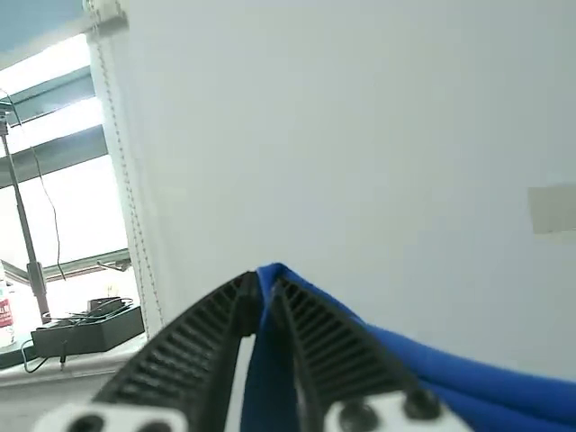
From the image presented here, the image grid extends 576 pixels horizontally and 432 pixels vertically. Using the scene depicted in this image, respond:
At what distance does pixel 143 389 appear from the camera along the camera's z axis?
82 millimetres

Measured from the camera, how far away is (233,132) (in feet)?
1.482

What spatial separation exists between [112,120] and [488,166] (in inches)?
16.46

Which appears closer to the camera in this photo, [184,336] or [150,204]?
[184,336]

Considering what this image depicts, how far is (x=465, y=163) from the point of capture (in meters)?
0.421

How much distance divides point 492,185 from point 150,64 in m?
0.395

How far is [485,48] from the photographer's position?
40.4 centimetres

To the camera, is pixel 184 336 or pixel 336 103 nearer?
pixel 184 336

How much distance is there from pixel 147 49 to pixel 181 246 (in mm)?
228

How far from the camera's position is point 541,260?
417 millimetres

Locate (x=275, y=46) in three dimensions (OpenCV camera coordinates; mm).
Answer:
(-4, -178, 440)

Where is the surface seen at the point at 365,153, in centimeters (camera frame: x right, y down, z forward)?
(9.0, -6.2, 43.0)

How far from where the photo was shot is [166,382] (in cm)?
8.4

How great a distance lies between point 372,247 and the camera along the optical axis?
0.437 metres

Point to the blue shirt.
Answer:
[449,378]

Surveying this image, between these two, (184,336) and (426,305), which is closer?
(184,336)

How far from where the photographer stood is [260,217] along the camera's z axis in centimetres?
44.6

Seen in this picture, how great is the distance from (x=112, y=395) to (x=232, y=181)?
378mm
